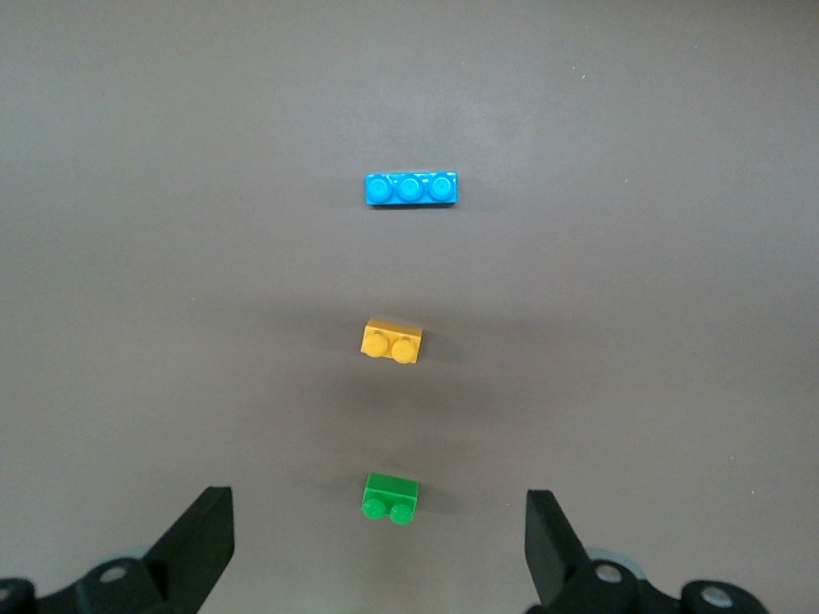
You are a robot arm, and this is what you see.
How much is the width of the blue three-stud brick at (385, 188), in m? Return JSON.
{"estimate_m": 0.031}
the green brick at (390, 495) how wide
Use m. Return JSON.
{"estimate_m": 0.063}
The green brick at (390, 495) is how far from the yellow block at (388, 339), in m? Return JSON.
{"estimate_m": 0.189}
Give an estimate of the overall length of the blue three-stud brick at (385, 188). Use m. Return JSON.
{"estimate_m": 0.093}
